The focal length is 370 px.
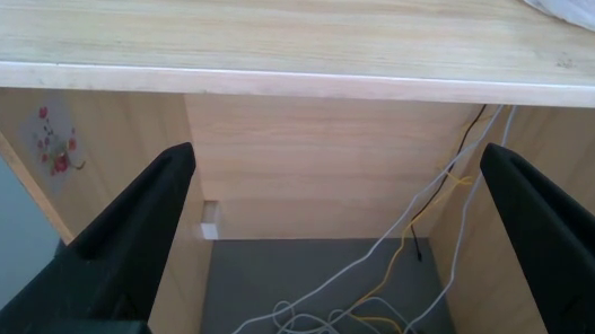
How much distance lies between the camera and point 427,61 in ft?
0.900

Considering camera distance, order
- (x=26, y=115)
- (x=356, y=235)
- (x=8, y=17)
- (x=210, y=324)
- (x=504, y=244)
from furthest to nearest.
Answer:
(x=356, y=235) > (x=210, y=324) > (x=504, y=244) > (x=26, y=115) > (x=8, y=17)

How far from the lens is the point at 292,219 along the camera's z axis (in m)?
1.144

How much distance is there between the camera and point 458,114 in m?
0.871

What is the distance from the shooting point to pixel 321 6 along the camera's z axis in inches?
12.52

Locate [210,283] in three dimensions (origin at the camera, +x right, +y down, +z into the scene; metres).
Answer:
(-0.256, 0.345, 1.100)

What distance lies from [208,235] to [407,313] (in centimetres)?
62.4

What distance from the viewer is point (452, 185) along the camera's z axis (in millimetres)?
1030

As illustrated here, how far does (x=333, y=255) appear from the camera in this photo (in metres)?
1.168

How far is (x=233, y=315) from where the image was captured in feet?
3.447

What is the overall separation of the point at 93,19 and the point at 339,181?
0.804 metres

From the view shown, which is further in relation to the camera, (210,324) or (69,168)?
(210,324)

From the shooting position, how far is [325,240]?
120.0 centimetres

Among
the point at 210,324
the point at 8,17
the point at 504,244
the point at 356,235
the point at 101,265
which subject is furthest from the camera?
the point at 356,235

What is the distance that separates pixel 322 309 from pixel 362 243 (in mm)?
253

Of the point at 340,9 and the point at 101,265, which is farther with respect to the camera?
the point at 340,9

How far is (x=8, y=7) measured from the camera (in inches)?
11.59

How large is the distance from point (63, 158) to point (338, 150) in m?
0.659

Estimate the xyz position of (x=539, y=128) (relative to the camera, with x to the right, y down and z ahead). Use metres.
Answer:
(0.490, -0.079, 0.727)

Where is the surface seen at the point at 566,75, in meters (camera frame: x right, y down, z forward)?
(0.206, -0.070, 0.273)

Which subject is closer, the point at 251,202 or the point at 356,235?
the point at 251,202

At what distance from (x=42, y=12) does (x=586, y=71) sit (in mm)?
424

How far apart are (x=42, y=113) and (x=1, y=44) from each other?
94 mm
